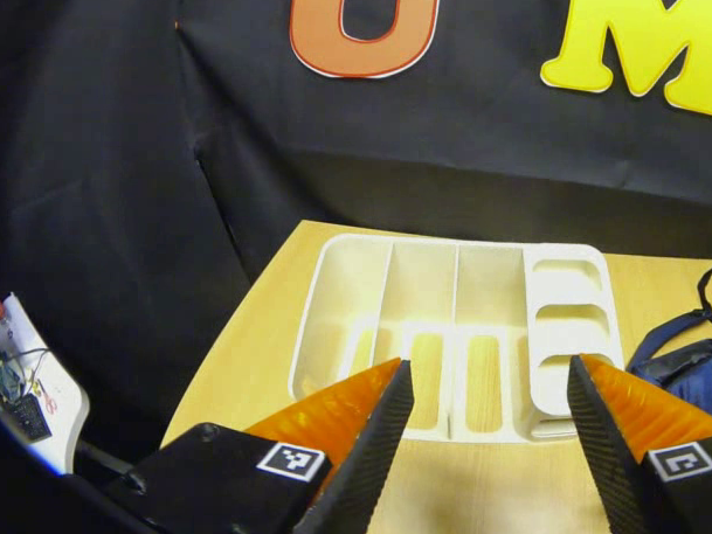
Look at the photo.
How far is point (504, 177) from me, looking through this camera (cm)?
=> Point (504, 177) sits 54.7 centimetres from the camera.
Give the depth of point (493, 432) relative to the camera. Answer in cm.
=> Relative to the camera, point (493, 432) sits at a depth of 39.0 centimetres.
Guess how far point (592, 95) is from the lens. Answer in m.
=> The distance from the camera to point (592, 95) is 0.387 metres.
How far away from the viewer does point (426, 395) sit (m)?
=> Point (426, 395) sits 0.453 metres from the camera.
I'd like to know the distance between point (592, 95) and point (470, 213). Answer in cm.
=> The distance from point (592, 95) to point (470, 213) is 31.9 centimetres.
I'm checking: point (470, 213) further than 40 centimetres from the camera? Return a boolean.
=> True
